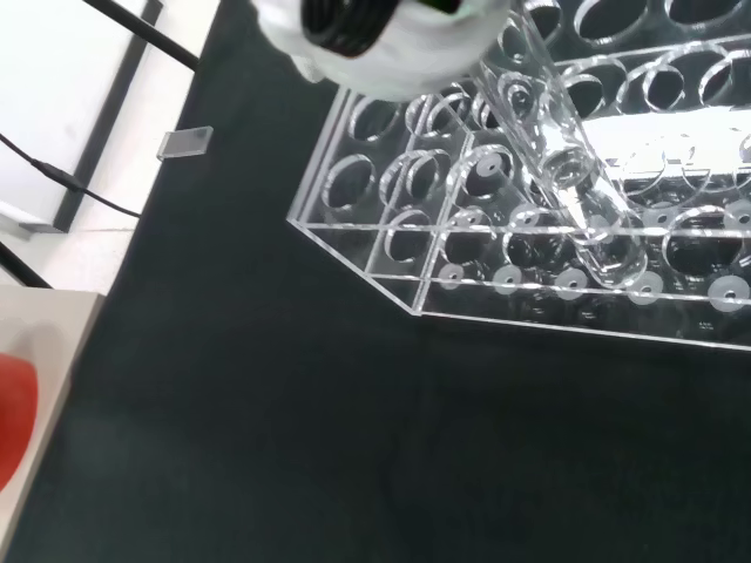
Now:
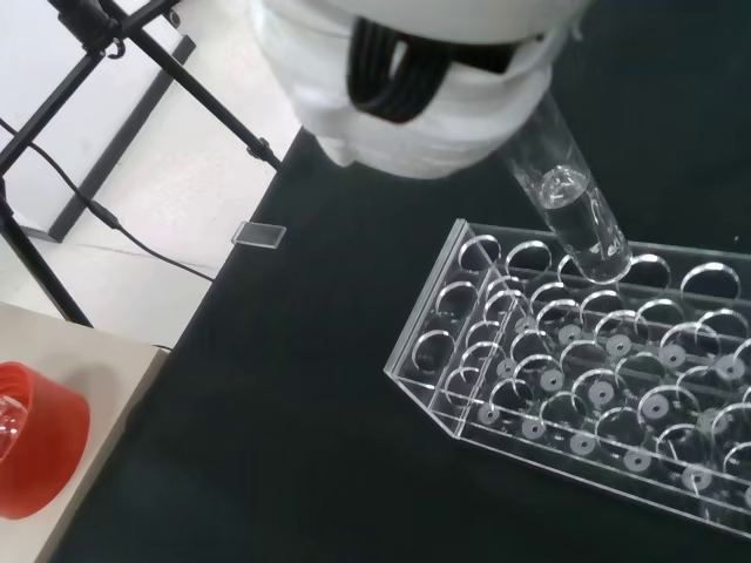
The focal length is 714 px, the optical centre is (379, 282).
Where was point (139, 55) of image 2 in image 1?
[104, 26]
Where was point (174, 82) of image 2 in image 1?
[148, 46]
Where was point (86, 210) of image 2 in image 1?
[86, 196]
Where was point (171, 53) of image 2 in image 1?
[140, 15]
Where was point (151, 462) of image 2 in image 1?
[99, 418]
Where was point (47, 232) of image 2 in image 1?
[52, 225]
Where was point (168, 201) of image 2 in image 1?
hidden
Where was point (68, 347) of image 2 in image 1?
[11, 313]
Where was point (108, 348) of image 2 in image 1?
[48, 305]
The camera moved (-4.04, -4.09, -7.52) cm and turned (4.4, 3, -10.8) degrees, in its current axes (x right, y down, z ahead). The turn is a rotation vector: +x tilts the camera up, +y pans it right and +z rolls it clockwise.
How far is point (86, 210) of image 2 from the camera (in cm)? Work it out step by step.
Same point in image 1: (86, 196)
Lens distortion: small
With the camera's turn undone = (86, 196) rotated by (-4.4, -3, 10.8) degrees = (61, 192)
Parallax in x = 61 - 86 = -25 px
Pixels from centre = 61 - 379 = -318 px
Depth = (focal length × move right - pixels from centre × move ahead) / parallax = (714 × (-4.04) - (-318) × (-7.52)) / (-25) = (-2884.56 - 2391.36) / (-25) = -5275.92 / (-25) = 211.0 cm
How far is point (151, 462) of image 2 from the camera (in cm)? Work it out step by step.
Same point in image 1: (99, 418)
Lens distortion: small
With the camera's turn undone = (99, 418) rotated by (-4.4, -3, 10.8) degrees = (24, 418)
Parallax in x = 24 - 151 = -127 px
Pixels from centre = 24 - 379 = -355 px
Depth = (focal length × move right - pixels from centre × move ahead) / parallax = (714 × (-4.04) - (-355) × (-7.52)) / (-127) = (-2884.56 - 2669.6) / (-127) = -5554.16 / (-127) = 43.7 cm
